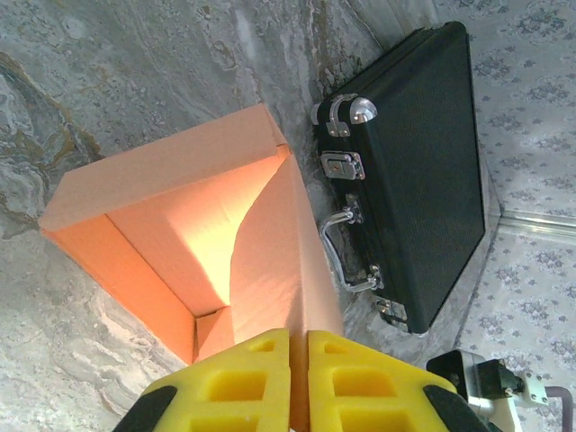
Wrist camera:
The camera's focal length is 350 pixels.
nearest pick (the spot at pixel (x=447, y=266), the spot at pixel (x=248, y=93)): the spot at pixel (x=248, y=93)
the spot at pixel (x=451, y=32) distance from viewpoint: 348mm
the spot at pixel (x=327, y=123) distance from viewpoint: 296mm
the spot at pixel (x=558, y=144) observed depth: 575mm
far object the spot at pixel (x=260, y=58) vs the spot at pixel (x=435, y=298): the spot at pixel (x=435, y=298)
